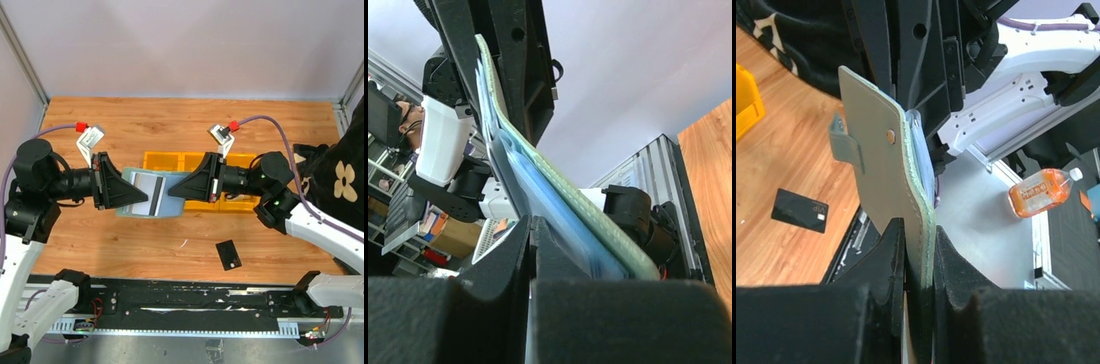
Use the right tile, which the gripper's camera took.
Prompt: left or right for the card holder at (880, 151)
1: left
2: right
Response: 1

